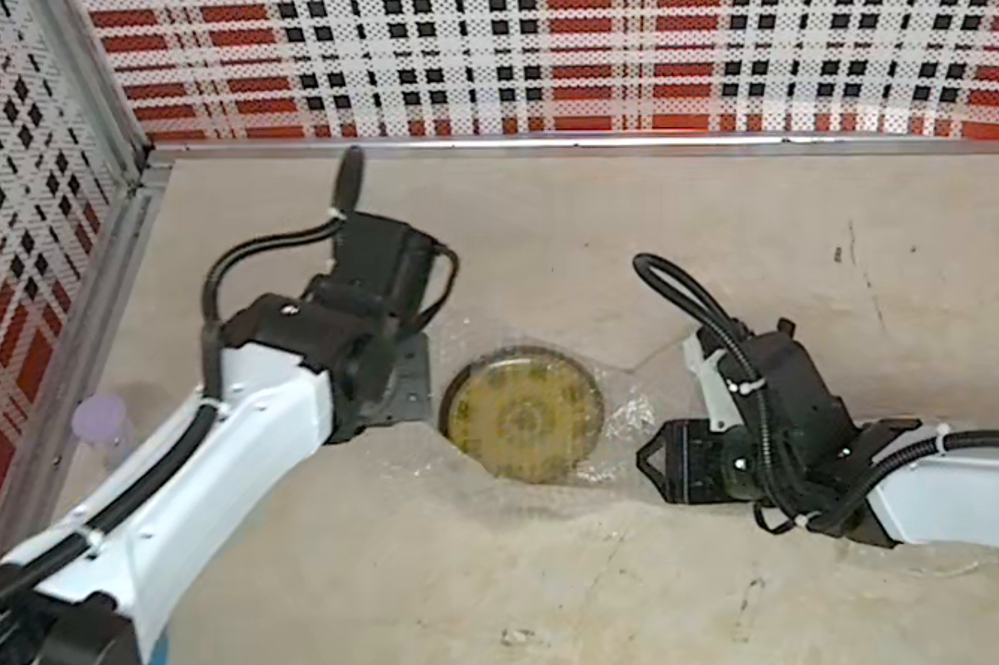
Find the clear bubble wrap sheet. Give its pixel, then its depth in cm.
(539, 604), 90.3 cm
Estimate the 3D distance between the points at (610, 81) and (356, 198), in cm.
57.2
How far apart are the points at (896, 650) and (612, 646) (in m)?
0.23
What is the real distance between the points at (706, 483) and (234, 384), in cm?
40.6
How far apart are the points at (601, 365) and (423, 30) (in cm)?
41.7
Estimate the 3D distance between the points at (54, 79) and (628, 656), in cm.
81.0
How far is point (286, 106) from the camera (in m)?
1.25
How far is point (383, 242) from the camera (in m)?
0.68
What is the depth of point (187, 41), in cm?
116.8
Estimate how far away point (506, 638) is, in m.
0.88
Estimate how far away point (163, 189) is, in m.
1.21
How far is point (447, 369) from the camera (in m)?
1.04
